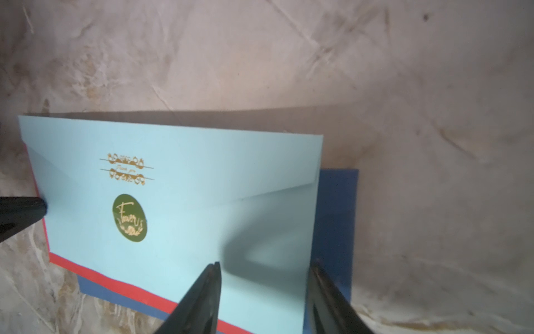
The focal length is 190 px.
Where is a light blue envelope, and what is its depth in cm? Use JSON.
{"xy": [221, 189], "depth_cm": 9.6}
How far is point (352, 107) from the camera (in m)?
0.08
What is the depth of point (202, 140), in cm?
9.5
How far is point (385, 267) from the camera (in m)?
0.09
